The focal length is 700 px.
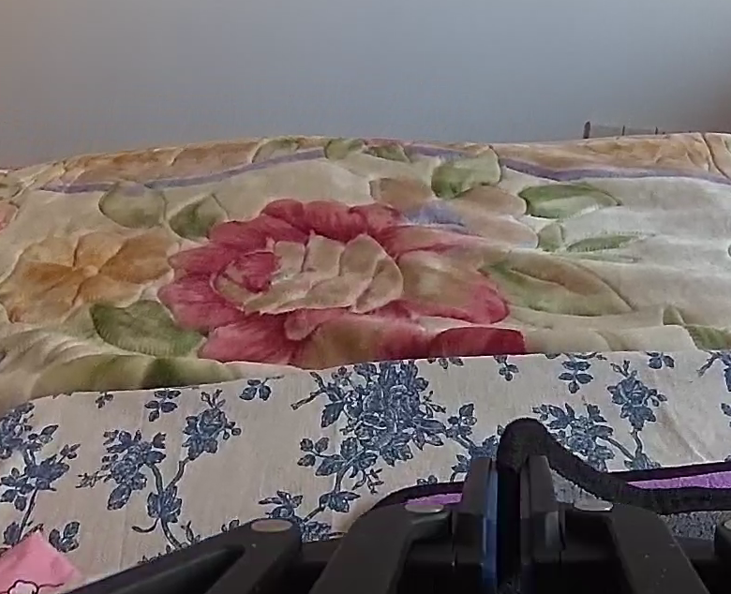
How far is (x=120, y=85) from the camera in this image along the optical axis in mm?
1465

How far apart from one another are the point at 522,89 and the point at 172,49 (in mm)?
783

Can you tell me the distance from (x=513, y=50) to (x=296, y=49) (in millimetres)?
471

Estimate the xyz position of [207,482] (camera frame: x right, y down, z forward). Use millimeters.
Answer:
(-77, 85, 316)

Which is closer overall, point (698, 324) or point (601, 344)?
point (601, 344)

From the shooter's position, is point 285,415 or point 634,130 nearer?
point 285,415

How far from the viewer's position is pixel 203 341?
1.519ft

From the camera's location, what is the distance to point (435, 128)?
5.006 ft

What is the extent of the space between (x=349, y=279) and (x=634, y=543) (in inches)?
18.07

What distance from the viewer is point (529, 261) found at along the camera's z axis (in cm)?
56.2

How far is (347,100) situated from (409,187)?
0.88m

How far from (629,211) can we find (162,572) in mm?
648

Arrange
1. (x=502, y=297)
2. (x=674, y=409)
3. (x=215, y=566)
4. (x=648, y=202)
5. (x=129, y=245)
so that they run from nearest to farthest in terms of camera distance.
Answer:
(x=215, y=566) → (x=674, y=409) → (x=502, y=297) → (x=129, y=245) → (x=648, y=202)

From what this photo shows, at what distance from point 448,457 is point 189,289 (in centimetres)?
28.0

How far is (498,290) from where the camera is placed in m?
0.52

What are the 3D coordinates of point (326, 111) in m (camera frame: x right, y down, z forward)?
(-0.095, -0.407, 1.507)

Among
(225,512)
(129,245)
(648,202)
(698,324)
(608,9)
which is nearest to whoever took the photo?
(225,512)

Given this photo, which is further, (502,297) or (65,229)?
(65,229)

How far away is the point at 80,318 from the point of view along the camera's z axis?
19.34 inches

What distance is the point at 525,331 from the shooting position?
437 millimetres

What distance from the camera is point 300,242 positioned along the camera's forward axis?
23.43 inches

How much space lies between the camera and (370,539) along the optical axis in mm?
91

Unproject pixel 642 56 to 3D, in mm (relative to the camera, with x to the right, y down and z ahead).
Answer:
(609, -556, 1434)
